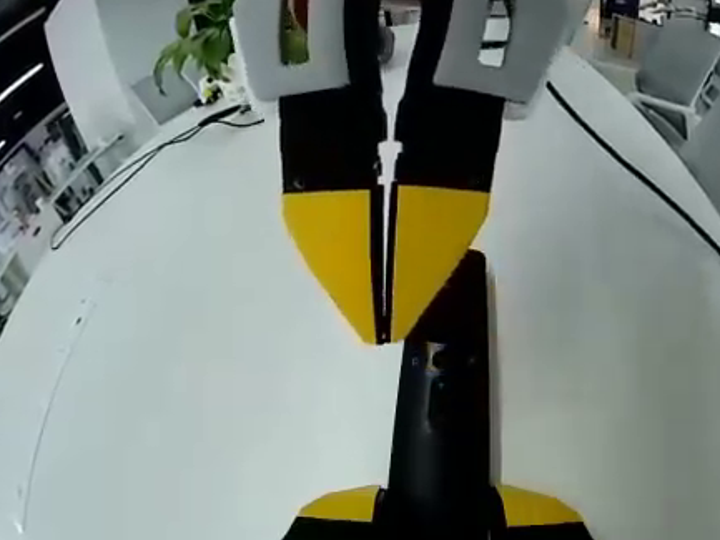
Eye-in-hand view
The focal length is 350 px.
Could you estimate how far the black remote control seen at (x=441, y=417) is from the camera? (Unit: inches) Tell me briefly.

The black remote control seen at (x=441, y=417) sits 4.9 in from the camera.

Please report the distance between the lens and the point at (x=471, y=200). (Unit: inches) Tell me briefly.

The point at (x=471, y=200) has a depth from the camera of 3.8 in.

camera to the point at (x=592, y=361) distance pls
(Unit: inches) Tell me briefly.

The point at (x=592, y=361) lies at roughly 5.1 in from the camera.

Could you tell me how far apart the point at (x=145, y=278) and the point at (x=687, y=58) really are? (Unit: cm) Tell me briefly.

The real-world distance between the point at (x=145, y=278) and the point at (x=687, y=58) is approximately 154.7 cm.

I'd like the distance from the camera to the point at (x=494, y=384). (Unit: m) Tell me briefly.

The distance from the camera to the point at (x=494, y=384) is 0.139 m.

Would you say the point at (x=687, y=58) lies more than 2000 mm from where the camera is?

No.

